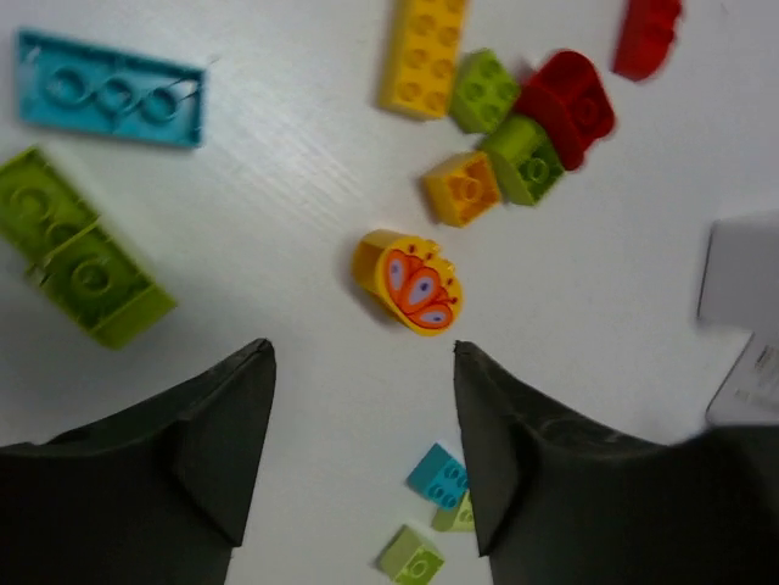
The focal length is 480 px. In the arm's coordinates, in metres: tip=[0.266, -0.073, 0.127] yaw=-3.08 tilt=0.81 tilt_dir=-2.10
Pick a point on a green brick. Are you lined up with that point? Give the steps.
Green brick: pixel (485, 94)
Where the gripper would land if lowered straight down: (258, 283)
Offset right in the image ≈ 0.123 m
Offset up in the image ≈ 0.097 m
Image right, in the arm's axes = (cos(yaw), sin(yaw)) = (cos(-3.08), sin(-3.08)) = (-0.998, -0.062)
Image up, in the arm's axes = (-sin(yaw), cos(yaw)) = (0.062, -0.998)
Move = offset right × image right + offset up × image up = 0.123 × (-0.998, -0.062) + 0.097 × (0.062, -0.998) = (-0.117, -0.104) m
Goal = tip + move = (0.266, -0.073) + (-0.117, -0.104) = (0.149, -0.177) m
Length of the move = √((-0.117)² + (-0.104)²) = 0.157 m
Lined up (within 0.02 m)? 0.157 ≥ 0.02, so no
